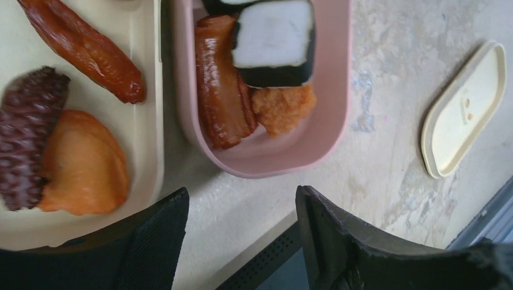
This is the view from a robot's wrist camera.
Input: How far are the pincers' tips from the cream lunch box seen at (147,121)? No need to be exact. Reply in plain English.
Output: About 65 mm from the cream lunch box.
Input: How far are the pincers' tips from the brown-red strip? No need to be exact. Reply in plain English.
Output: About 60 mm from the brown-red strip.
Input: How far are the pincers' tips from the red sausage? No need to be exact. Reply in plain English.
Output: About 102 mm from the red sausage.
